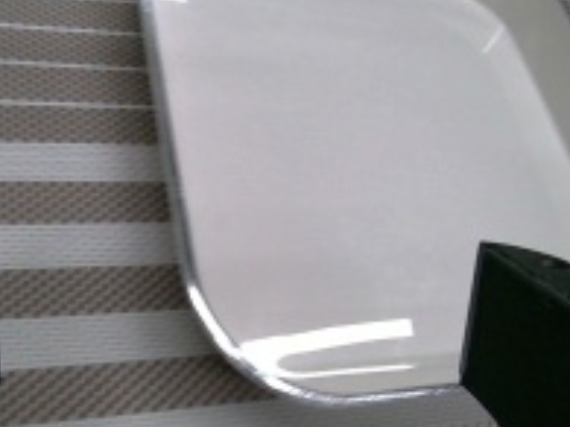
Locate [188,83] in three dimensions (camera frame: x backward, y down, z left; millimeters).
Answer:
(-183, -38, 28)

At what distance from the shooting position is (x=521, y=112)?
23.6 centimetres

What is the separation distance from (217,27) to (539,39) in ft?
0.394

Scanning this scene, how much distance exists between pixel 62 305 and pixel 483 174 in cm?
14.0

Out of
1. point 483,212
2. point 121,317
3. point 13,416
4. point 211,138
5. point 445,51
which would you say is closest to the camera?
point 13,416

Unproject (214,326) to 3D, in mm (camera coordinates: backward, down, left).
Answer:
(-134, 24, 15)

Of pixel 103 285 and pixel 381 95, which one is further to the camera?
pixel 381 95

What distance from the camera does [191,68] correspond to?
0.612ft

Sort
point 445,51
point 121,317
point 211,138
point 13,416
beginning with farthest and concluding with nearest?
point 445,51
point 211,138
point 121,317
point 13,416

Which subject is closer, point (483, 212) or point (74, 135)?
point (74, 135)

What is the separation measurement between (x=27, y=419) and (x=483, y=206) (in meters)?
0.148

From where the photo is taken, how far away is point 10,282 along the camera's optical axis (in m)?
0.134

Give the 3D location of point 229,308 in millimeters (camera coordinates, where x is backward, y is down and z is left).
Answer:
(-155, 23, 14)

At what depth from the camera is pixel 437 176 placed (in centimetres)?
20.5

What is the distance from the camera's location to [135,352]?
139mm

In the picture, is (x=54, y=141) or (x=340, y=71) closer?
(x=54, y=141)

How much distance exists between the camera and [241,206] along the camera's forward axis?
6.71 inches

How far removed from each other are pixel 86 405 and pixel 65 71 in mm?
91

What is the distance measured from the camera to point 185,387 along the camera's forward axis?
14.0cm

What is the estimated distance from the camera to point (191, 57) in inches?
7.43

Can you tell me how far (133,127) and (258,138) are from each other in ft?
0.121

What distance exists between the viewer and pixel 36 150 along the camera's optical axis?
153 millimetres

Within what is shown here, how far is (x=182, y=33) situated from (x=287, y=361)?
0.103m
